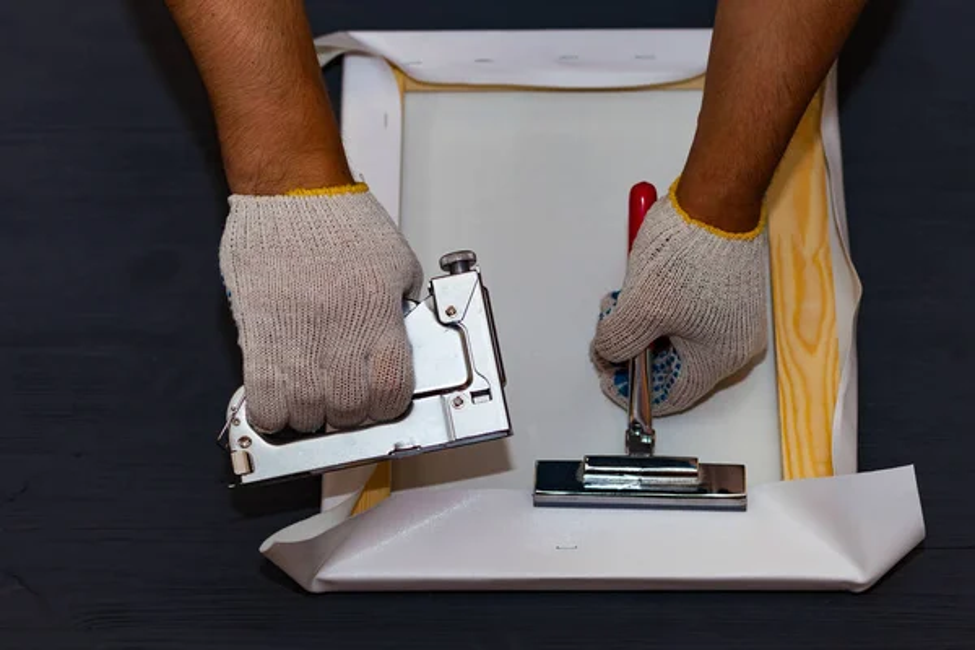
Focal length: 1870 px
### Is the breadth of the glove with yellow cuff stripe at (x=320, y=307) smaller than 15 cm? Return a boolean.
true

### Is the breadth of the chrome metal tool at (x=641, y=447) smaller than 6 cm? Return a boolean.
false

